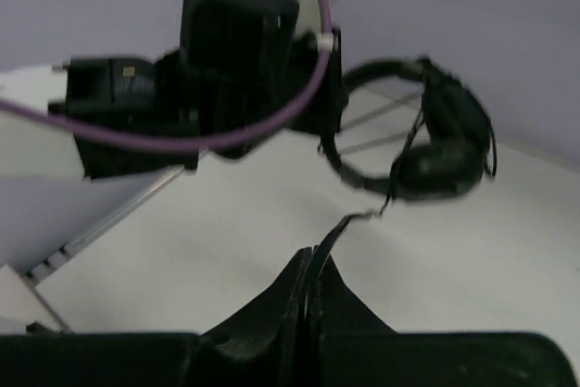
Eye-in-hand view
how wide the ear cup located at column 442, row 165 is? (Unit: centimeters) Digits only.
5.2
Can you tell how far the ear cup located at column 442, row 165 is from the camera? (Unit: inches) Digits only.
15.8
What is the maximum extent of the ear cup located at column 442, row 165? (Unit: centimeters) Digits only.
8.8
